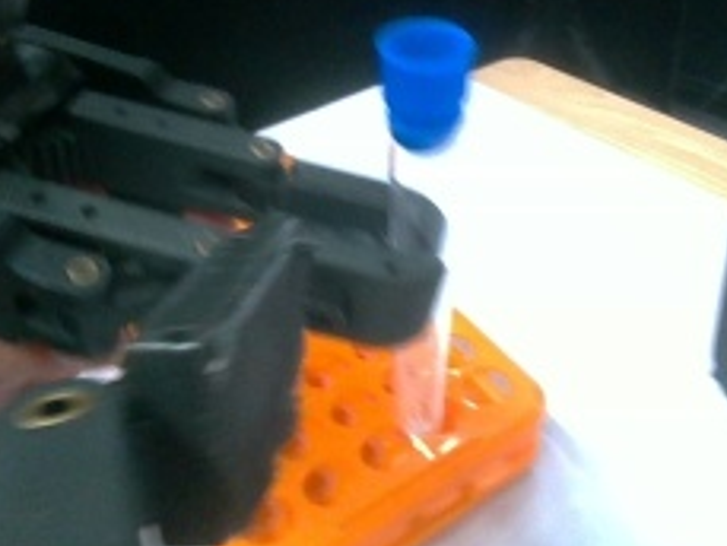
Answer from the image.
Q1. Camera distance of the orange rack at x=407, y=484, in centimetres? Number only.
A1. 23.4

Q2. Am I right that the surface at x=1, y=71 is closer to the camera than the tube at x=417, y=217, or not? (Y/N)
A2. N.

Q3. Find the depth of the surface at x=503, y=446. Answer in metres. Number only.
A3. 0.247

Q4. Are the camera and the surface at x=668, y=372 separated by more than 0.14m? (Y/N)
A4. Y.

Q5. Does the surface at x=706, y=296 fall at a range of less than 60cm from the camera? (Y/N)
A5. Y.

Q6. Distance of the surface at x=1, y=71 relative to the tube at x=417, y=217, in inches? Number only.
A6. 3.9

